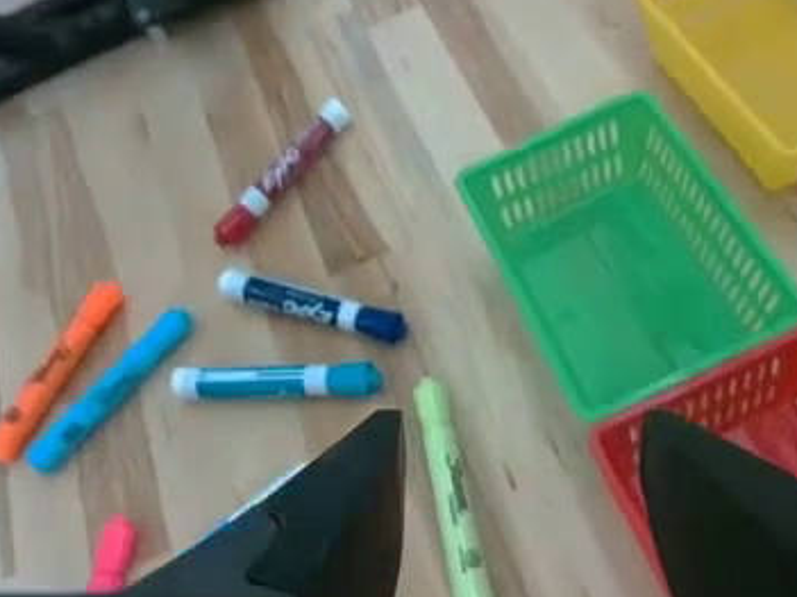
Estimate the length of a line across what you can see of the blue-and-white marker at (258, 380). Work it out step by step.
Physical size ~ 12.2 cm
Endpoints: (171, 383), (380, 378)
Size in the image = sqrt((380 - 171)**2 + (383 - 378)**2) = 209 px
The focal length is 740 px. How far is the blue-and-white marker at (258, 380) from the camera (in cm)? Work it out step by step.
Depth = focal length * physical size / size in the image = 740 * 12.2 / 209 = 43.2 cm
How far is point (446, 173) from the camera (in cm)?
46.3
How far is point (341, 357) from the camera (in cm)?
42.1
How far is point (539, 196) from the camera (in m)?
0.42
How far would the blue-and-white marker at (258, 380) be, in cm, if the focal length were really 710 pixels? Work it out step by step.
Depth = focal length * physical size / size in the image = 710 * 12.2 / 209 = 41.4 cm
